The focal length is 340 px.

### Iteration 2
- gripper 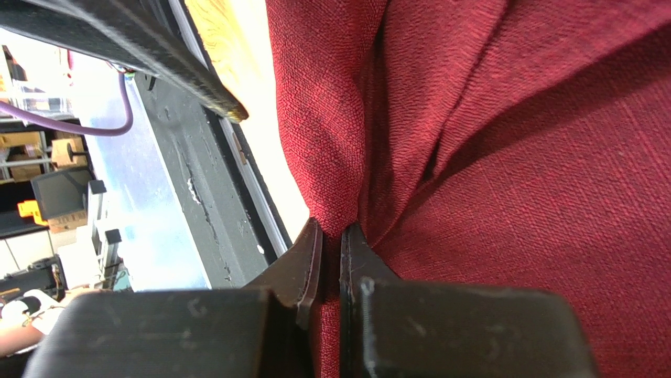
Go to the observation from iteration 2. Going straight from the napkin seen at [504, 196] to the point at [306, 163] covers 0.068 m.

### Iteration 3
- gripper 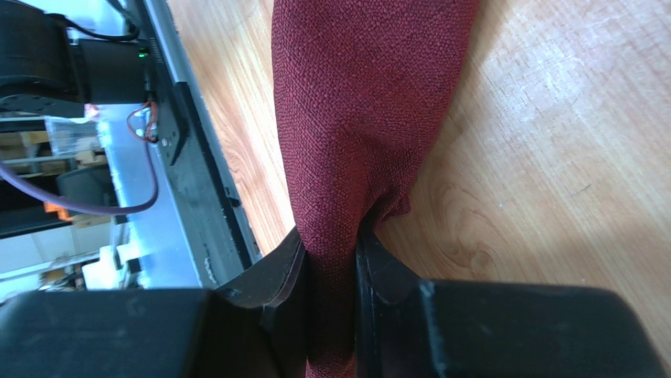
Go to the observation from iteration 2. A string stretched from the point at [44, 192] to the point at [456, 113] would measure 3.965 m.

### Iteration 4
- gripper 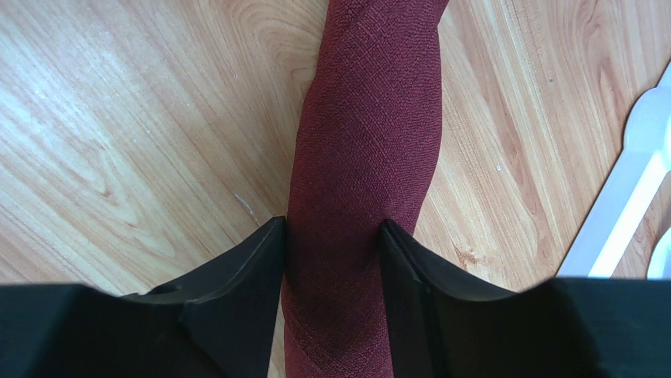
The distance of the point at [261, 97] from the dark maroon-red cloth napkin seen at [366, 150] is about 0.051 m.
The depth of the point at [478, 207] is 0.209 m.
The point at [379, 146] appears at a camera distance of 0.132 m.
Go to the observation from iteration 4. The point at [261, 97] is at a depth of 0.144 m.
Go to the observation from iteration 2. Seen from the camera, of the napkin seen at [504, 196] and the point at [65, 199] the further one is the point at [65, 199].

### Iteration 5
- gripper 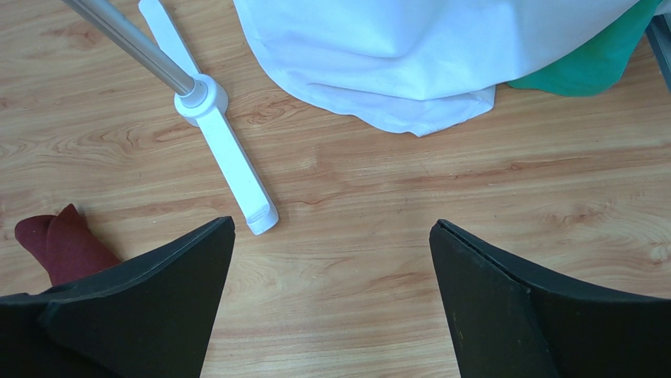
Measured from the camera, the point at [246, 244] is 0.363 m away.
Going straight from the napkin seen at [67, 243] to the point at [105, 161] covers 0.110 m.
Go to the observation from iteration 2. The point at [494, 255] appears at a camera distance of 0.118 m.
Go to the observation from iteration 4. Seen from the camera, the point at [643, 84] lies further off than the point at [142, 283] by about 0.108 m.
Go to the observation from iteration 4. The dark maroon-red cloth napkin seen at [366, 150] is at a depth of 0.131 m.
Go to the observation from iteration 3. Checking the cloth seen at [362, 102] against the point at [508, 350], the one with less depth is the point at [508, 350].
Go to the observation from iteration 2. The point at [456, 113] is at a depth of 0.115 m.
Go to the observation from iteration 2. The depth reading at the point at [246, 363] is 0.031 m.
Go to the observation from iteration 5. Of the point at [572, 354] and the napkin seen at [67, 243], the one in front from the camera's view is the point at [572, 354].
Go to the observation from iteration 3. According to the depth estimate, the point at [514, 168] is 0.104 m from the camera.
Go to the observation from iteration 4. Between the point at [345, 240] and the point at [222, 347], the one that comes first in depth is the point at [222, 347].
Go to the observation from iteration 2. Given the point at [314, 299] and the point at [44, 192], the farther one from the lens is the point at [44, 192].
